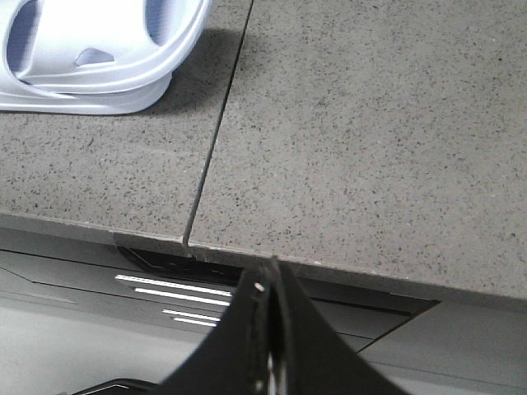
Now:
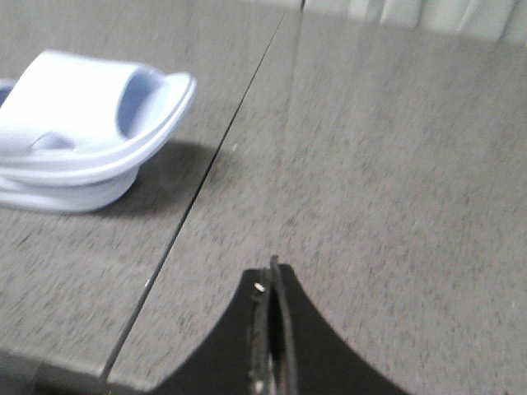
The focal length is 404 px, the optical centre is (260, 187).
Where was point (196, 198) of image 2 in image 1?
[230, 89]
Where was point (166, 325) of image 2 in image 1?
[224, 203]
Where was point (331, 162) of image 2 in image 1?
[360, 33]
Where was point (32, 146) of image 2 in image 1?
[76, 61]
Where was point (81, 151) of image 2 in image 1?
[120, 61]
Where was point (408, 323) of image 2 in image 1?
[431, 184]
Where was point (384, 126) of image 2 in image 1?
out of view
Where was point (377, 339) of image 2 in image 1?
[403, 200]
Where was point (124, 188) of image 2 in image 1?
[164, 87]
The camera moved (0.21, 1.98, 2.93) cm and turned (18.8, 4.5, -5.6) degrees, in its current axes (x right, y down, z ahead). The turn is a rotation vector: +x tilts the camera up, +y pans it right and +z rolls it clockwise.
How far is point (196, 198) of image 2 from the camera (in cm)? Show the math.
In image 1: (230, 89)
Lens distortion: small
With the camera's turn undone = (230, 89) rotated by (-18.8, -4.5, 5.6) degrees = (202, 219)
Disparity in y = 219 - 198 = 21 px
Pixels from centre = 219 - 187 = 32 px
Depth = (focal length * move down - pixels from centre * move ahead) / disparity = (404 * 1.98 - 32 * 2.93) / 21 = (799.92 - 93.76) / 21 = 706.16 / 21 = 33.6 cm
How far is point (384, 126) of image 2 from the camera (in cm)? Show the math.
In image 1: out of view, so can't triangulate
Depth ≈ 45.3 cm
